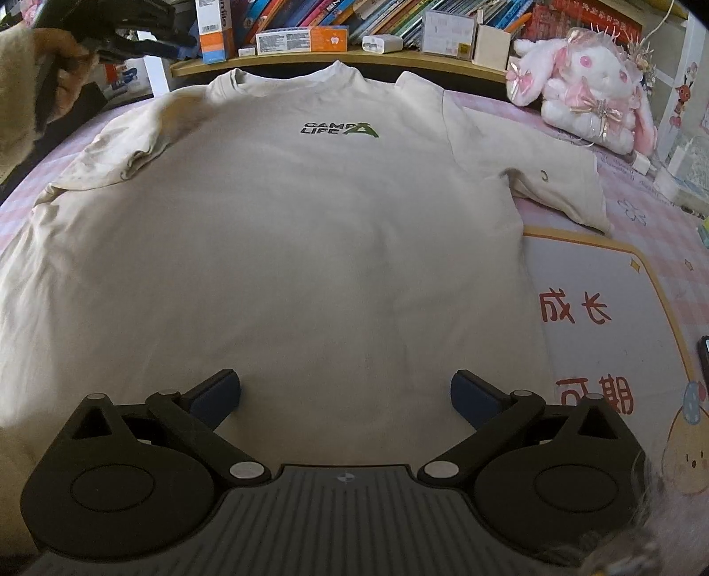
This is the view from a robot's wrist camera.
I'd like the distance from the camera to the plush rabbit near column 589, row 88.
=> It's roughly 27.9 cm from the lens.
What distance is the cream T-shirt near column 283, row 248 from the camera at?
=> Approximately 20.0 cm.
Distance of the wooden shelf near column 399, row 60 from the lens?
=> Its depth is about 39.7 cm.
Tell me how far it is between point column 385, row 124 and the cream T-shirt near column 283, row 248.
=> Around 19.7 cm, point to point.
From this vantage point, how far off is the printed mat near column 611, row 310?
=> Roughly 17.3 cm from the viewpoint.
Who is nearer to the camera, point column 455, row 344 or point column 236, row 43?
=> Going with point column 455, row 344.
